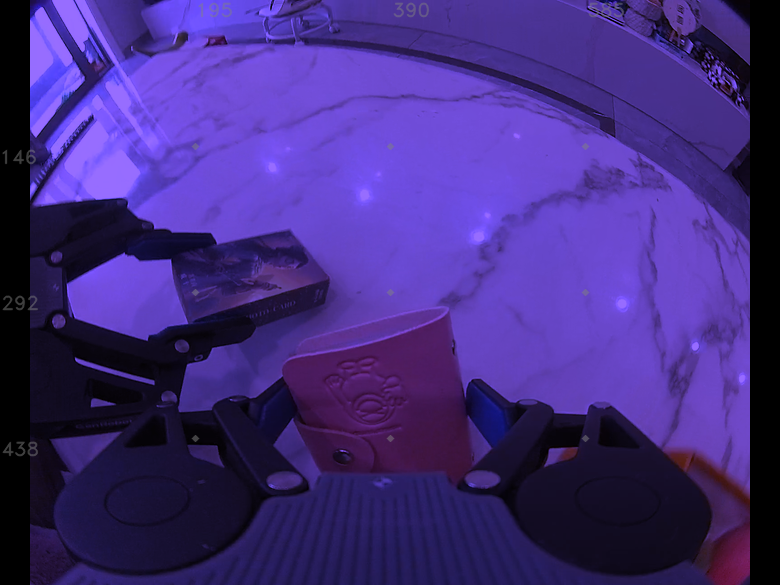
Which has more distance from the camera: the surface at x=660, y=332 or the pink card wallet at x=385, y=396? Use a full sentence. Depth comparison of the pink card wallet at x=385, y=396 and the surface at x=660, y=332: the farther is the surface at x=660, y=332.
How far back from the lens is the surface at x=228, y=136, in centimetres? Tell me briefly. The depth of the surface at x=228, y=136 is 30 centimetres.
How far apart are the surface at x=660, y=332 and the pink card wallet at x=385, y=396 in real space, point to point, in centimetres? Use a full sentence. The segment joining the surface at x=660, y=332 and the pink card wallet at x=385, y=396 has a length of 24 centimetres.
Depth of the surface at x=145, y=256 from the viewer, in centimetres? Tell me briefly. The depth of the surface at x=145, y=256 is 16 centimetres.
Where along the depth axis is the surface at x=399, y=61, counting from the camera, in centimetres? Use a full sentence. The range from the camera to the surface at x=399, y=61 is 33 centimetres.
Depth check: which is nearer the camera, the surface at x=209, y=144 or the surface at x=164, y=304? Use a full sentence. Between the surface at x=209, y=144 and the surface at x=164, y=304, the lens is nearest to the surface at x=164, y=304.
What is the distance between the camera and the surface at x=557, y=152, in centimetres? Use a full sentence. In camera coordinates, the surface at x=557, y=152 has a depth of 27 centimetres.
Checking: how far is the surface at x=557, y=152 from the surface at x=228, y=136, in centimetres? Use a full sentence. distance from the surface at x=557, y=152 to the surface at x=228, y=136 is roughly 34 centimetres
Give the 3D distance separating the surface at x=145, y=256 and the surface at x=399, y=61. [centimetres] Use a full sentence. In the real scene, the surface at x=145, y=256 and the surface at x=399, y=61 are separated by 35 centimetres, point to point.
